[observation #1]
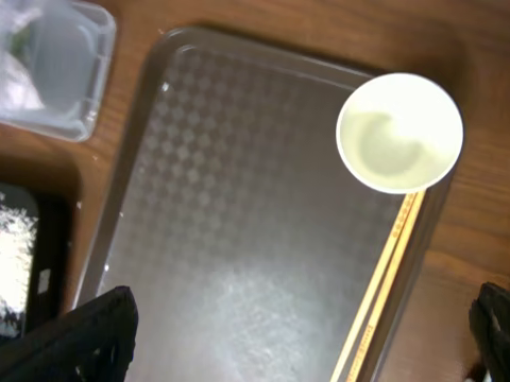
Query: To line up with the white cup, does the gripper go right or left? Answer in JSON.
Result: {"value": "right"}
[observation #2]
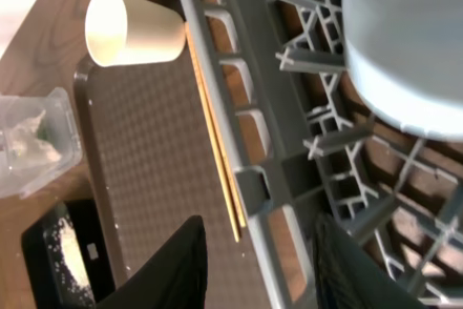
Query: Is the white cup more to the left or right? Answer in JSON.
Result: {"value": "left"}
